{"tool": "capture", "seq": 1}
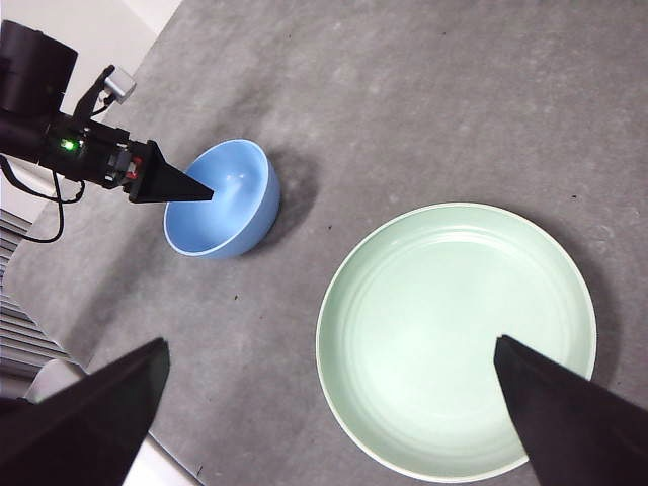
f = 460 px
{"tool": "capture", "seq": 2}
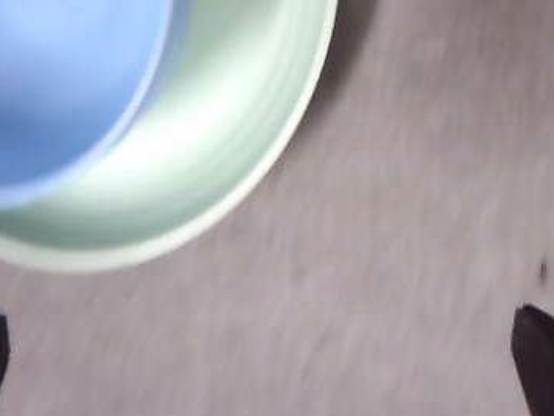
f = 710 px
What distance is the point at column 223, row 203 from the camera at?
Around 9.2 inches
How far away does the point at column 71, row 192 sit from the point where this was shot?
Around 11.0 inches
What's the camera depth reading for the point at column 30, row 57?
Around 10.7 inches
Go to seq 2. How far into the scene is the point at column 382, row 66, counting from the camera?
Around 9.5 inches
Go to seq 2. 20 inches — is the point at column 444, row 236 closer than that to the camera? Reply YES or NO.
YES
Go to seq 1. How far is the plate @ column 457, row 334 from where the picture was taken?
Around 13.4 inches
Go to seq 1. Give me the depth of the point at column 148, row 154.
Around 16.7 inches
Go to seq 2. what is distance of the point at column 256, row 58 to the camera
Around 9.7 inches
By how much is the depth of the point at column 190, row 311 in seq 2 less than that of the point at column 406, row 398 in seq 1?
2.6 inches
